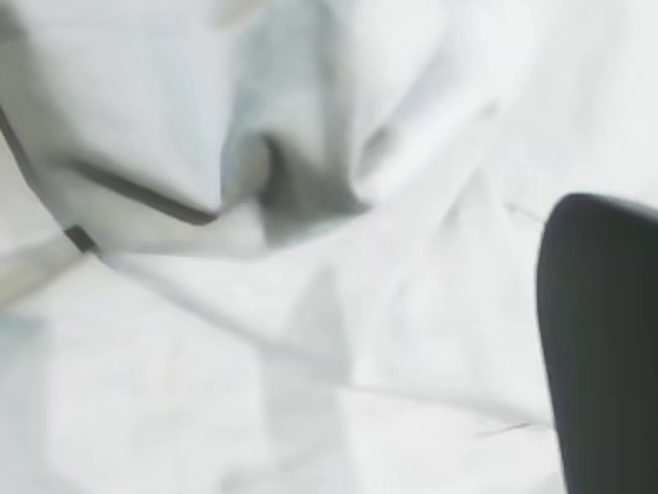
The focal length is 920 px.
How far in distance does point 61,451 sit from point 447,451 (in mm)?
97

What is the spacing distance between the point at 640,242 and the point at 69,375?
0.147m

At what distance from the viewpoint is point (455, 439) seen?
0.771 feet

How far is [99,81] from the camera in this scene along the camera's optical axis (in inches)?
6.93

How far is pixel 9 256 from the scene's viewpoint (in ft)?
0.633

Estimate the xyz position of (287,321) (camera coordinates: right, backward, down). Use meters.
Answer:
(-0.010, -0.214, 0.018)

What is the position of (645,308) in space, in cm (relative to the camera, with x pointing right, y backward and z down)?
(2.7, -8.2, 0.5)

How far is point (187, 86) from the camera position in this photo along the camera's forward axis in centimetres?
18.2

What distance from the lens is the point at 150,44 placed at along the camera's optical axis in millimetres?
179

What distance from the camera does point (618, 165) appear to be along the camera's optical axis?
239 millimetres

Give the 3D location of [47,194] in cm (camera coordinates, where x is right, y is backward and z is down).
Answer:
(-6.0, -19.1, -1.1)

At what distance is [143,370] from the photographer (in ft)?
0.679

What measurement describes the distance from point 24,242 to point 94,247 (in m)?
0.015

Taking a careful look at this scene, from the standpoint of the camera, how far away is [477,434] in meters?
0.237

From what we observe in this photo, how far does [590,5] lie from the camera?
23.1 centimetres
